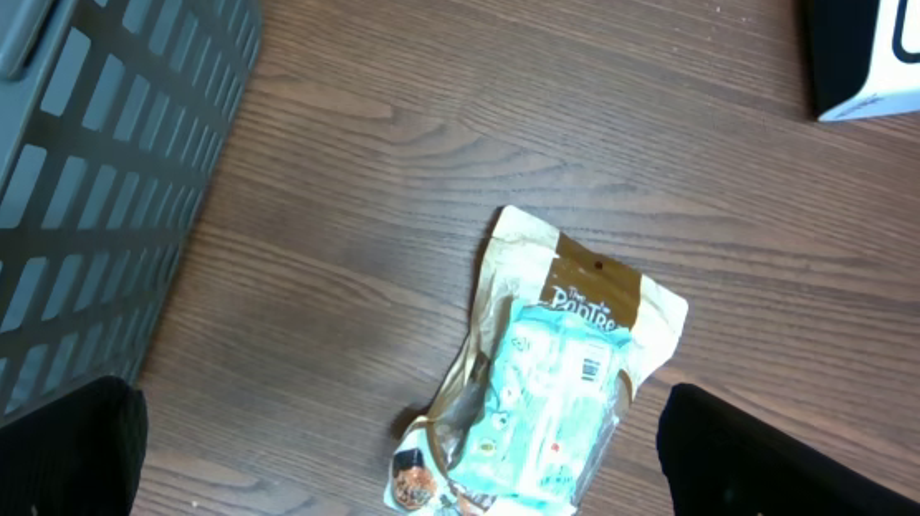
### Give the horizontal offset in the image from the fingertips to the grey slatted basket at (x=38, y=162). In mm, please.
Left: 111 millimeters.

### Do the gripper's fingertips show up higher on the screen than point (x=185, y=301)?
No.

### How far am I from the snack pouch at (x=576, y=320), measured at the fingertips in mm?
281 millimeters.

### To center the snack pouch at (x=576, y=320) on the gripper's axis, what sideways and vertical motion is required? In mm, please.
Right: 120 millimeters, then down: 139 millimeters.

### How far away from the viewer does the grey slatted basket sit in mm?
168 millimeters.

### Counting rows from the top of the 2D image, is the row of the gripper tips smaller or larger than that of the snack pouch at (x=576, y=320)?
Larger.

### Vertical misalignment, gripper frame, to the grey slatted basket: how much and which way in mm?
Up: 14 millimeters.

